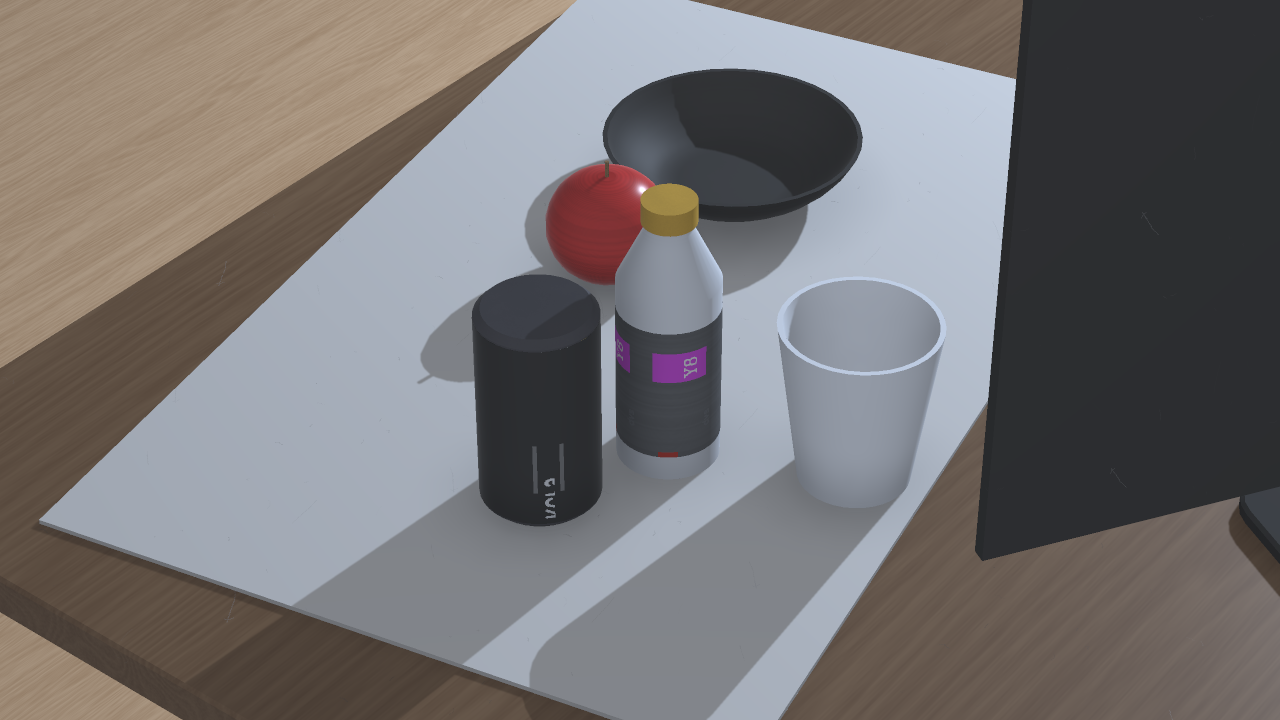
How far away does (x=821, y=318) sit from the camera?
1.554m

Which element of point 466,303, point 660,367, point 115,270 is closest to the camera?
point 660,367

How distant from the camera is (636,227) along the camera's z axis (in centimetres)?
167.5

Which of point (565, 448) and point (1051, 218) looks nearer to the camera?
point (1051, 218)

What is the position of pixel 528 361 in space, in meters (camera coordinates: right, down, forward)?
(-0.056, 0.001, 1.467)

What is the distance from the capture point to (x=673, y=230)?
148.8cm

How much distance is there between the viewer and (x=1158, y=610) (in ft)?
4.875

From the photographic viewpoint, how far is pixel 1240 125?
1.290 m

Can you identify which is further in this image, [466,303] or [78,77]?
[78,77]

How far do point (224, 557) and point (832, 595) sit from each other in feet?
1.040

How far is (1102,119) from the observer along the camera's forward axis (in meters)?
1.259

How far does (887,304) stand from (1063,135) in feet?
1.005

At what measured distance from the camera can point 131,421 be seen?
5.296ft

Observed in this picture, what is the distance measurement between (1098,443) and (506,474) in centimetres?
32.1

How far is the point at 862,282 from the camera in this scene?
1.549m

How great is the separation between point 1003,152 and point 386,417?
1.510ft

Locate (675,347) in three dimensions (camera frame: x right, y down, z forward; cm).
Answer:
(1.9, -0.7, 151.6)
